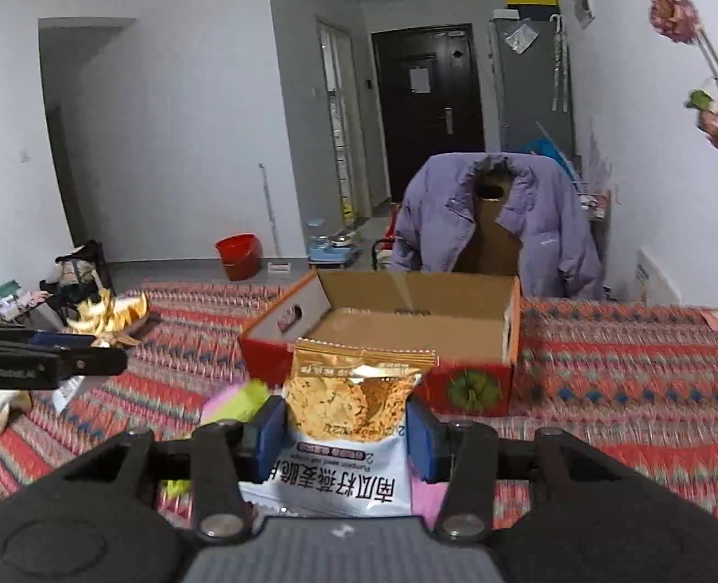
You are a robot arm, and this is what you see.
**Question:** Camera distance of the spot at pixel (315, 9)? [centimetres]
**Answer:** 296.8

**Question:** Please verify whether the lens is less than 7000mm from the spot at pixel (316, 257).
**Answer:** yep

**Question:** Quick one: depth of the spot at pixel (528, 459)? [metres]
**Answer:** 0.084

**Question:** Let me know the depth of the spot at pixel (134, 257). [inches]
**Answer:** 146.3

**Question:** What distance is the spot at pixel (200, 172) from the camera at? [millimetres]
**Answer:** 3068

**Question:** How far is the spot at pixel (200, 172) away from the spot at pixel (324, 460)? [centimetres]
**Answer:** 337.0

